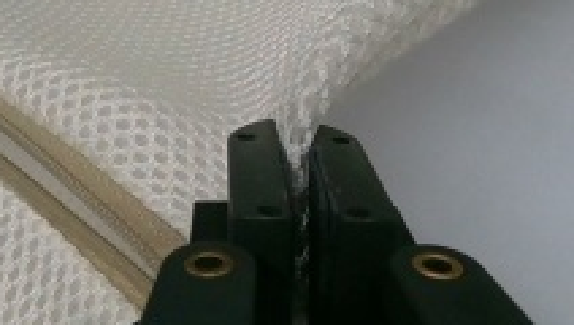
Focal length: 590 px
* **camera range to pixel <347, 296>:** 8 cm
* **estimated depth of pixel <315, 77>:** 12 cm
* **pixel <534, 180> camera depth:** 17 cm
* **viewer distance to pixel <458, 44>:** 20 cm
